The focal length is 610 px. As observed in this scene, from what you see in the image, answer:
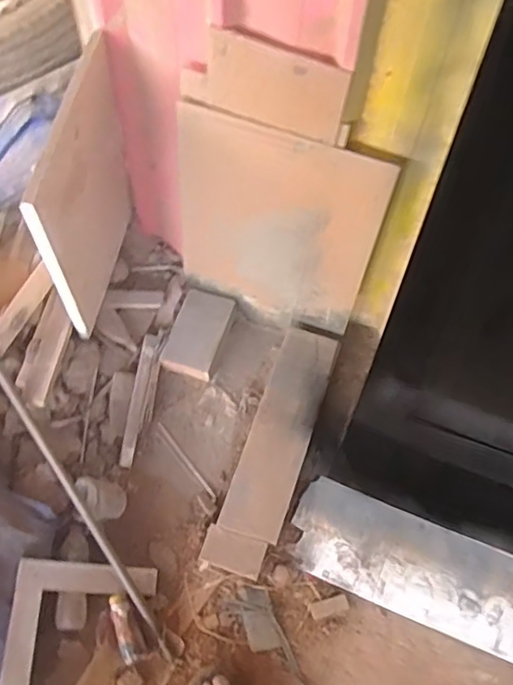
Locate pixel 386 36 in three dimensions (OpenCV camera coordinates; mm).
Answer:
(217, -506, 1068)

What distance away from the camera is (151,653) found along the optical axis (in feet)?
4.14

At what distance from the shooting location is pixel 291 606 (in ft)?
4.34

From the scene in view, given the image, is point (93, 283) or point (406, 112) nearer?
point (406, 112)

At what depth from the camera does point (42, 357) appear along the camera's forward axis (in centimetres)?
147.3

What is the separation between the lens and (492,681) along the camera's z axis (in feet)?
3.99

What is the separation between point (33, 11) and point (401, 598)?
5.501 ft

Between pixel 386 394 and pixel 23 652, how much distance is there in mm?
997

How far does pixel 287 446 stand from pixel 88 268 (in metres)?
0.64

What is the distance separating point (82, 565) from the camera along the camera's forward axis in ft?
4.30

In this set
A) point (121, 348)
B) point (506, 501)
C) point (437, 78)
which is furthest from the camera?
point (121, 348)

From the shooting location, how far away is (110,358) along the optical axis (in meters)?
1.58

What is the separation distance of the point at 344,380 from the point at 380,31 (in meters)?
0.80

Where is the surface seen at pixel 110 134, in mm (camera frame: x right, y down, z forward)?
(-320, -450, 1370)

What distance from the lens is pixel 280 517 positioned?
139.4 cm

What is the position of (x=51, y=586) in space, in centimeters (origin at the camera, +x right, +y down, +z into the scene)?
(-44.7, 53.2, 127.0)

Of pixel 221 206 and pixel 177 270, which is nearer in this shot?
pixel 221 206

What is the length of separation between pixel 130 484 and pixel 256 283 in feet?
1.99

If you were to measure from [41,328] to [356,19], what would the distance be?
0.99 meters

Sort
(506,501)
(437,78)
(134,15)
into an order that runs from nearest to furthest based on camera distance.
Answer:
(437,78) < (134,15) < (506,501)

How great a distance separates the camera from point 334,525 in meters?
1.42

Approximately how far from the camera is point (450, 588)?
53.60 inches

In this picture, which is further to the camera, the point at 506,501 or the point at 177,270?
the point at 177,270
